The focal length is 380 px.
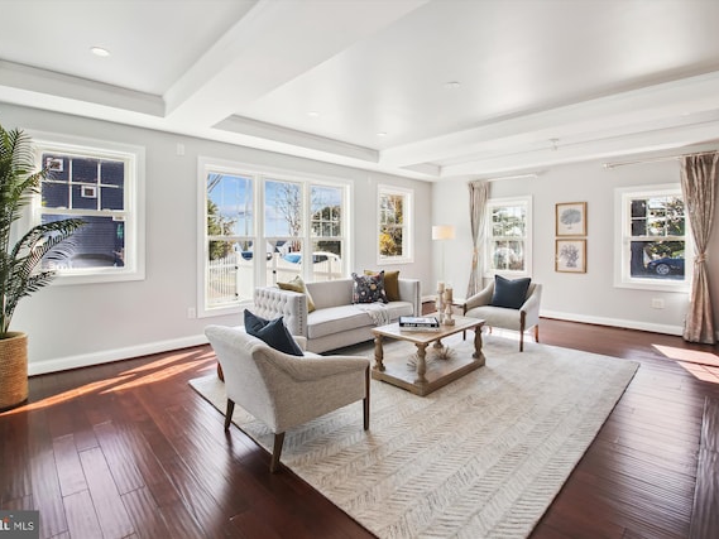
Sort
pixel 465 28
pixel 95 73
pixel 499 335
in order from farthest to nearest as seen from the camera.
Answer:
pixel 499 335 → pixel 95 73 → pixel 465 28

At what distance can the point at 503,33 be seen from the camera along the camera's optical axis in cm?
267

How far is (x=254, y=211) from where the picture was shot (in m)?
5.22

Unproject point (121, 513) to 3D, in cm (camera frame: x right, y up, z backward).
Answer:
(-115, -118, -181)

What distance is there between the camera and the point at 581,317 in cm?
608

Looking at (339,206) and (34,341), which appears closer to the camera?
(34,341)

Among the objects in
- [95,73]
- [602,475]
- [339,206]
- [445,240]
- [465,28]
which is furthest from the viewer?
[445,240]

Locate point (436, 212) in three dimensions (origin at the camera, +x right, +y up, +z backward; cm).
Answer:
(162, 120, -798)

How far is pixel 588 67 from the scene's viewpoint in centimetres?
320

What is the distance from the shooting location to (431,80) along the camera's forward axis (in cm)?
346

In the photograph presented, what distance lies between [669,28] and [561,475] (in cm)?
301

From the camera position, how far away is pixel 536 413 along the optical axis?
9.38 ft

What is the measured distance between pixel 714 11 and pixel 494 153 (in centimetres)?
365

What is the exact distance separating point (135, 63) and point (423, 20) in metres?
2.34

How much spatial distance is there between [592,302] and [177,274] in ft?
19.8

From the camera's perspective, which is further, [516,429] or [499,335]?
[499,335]

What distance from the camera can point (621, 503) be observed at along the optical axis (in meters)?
1.90

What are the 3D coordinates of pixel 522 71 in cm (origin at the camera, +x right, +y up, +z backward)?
(141, 171, -327)

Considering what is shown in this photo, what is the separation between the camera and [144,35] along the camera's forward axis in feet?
8.77

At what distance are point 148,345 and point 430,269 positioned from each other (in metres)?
5.55

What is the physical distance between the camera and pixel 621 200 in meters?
5.64

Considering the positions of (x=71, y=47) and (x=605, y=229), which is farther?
(x=605, y=229)

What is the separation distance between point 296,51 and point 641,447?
342 cm
